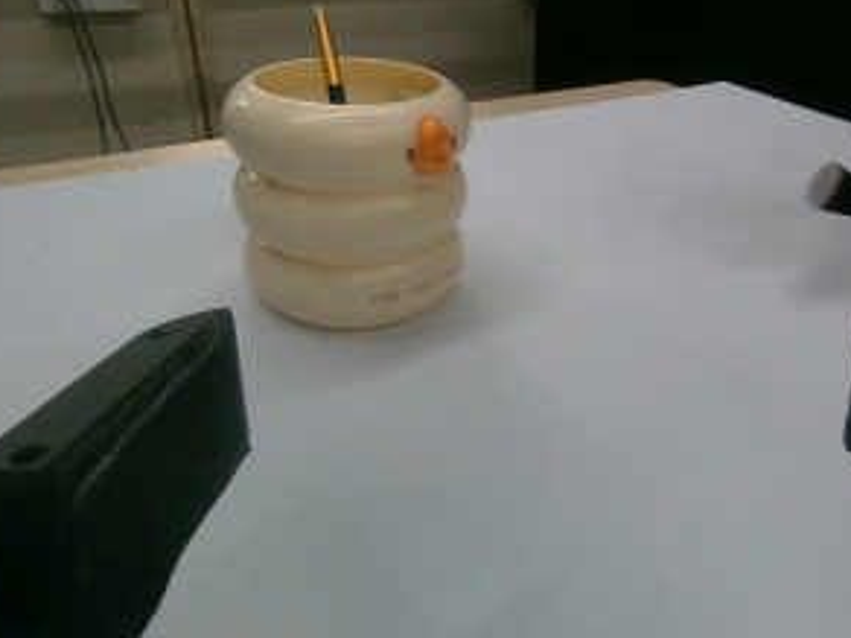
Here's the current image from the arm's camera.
What's the grasp width for the cup in m? Reply in plain English.
The cup measures 0.096 metres across.
